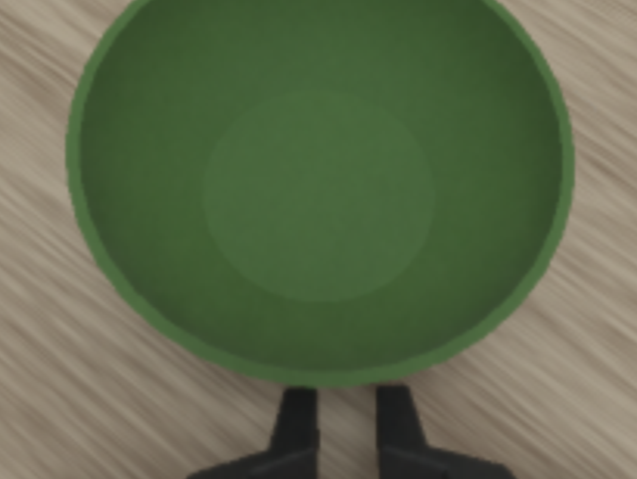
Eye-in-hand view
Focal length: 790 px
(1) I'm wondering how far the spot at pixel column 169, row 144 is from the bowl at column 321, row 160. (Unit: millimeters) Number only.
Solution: 41
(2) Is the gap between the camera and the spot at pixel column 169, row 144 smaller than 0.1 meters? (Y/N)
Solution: N.
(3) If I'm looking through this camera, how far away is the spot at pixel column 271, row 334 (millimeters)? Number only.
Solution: 191
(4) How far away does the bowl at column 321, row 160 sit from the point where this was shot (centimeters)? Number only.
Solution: 21.8
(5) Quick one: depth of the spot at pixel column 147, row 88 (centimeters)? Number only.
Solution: 20.4
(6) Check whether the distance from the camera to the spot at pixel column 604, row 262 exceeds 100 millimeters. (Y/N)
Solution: Y.
